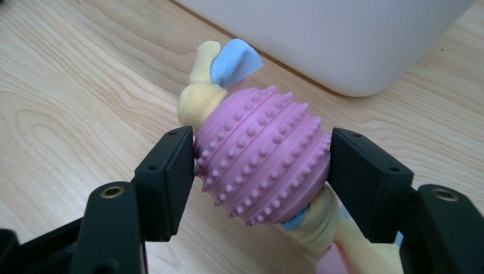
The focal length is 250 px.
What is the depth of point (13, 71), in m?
0.209
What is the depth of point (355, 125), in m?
0.180
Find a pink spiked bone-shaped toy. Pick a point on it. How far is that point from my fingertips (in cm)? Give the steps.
Where the fingertips would meet: at (261, 151), depth ≈ 11.2 cm
Pink spiked bone-shaped toy: at (263, 142), depth ≈ 8.7 cm
Ahead = object depth − fingertip depth = 8.7 − 11.2 = -2.5 cm
Right of the fingertips ≈ -0.1 cm
Down from the fingertips ≈ -0.5 cm
Distance = √(ahead² + right² + down²) = √((-2.5)² + (-0.1)² + (-0.5)²) = 2.6 cm
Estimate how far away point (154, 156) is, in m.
0.077
